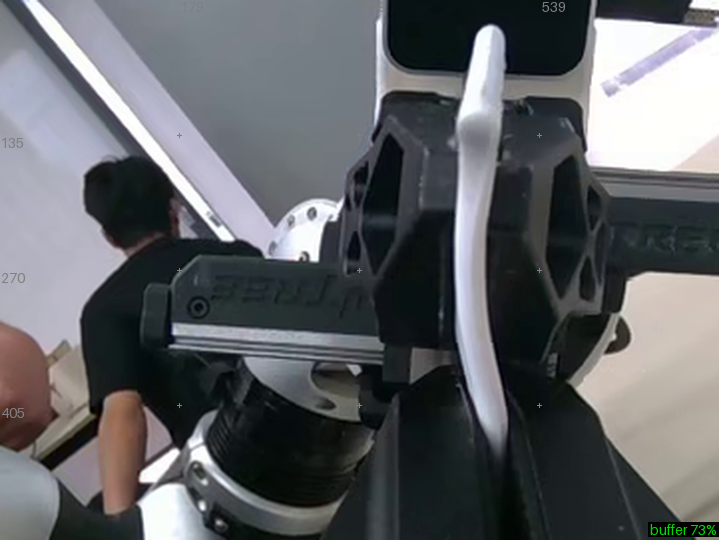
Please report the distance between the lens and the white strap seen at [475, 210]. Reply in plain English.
The camera is 7.6 cm from the white strap seen at [475, 210].
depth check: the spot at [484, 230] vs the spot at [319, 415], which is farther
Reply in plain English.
The spot at [319, 415] sits farther back.
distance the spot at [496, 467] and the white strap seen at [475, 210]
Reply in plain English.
Roughly 2.5 cm in a straight line.
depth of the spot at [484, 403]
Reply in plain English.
The spot at [484, 403] sits about 7.6 cm away.
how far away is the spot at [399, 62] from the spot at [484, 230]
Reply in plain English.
roughly 8.7 cm
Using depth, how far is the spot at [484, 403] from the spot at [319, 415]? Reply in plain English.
I get 18.5 cm.
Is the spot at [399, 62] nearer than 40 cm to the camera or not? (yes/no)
Yes
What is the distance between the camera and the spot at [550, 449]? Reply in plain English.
7.0 cm or so.
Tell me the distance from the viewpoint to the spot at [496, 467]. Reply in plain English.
7.4 cm.
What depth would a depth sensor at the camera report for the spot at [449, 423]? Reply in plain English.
Roughly 7.5 cm.
